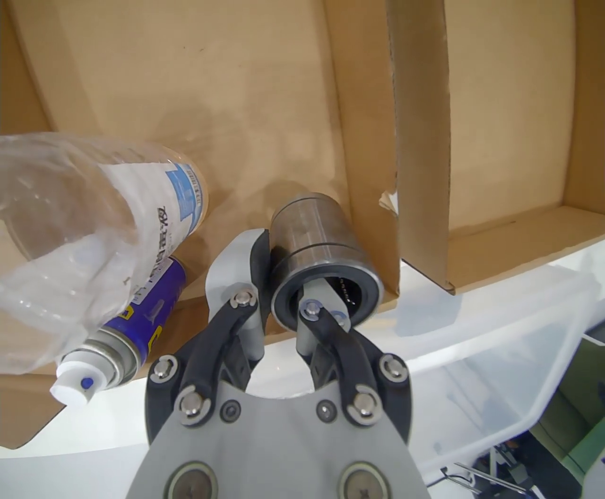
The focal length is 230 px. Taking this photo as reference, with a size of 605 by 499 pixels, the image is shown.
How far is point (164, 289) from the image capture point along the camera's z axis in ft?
0.504

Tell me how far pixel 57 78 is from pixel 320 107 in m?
0.179

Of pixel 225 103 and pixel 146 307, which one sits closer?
pixel 146 307

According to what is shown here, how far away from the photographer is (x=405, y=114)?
0.510 feet

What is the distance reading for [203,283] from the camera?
0.201 metres

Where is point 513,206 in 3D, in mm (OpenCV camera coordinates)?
(233, -47, 218)

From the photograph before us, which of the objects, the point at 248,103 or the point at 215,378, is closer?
the point at 215,378

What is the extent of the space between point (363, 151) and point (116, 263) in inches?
5.81

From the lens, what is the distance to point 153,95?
0.475ft

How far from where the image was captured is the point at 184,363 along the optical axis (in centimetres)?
7.6

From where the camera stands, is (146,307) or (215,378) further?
(146,307)

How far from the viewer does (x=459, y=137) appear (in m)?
0.184

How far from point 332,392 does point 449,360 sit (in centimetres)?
33.1

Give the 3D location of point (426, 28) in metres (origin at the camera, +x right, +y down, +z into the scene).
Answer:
(0.076, -0.121, 0.111)

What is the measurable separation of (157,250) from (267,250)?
0.056 meters

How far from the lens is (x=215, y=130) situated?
0.158 metres

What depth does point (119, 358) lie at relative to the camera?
10.4cm

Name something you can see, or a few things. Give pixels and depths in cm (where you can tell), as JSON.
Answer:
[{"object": "bearing", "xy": [321, 236], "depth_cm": 11.5}, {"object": "clear bottle", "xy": [95, 213]}, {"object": "blue spray can", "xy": [142, 312], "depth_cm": 12.5}]
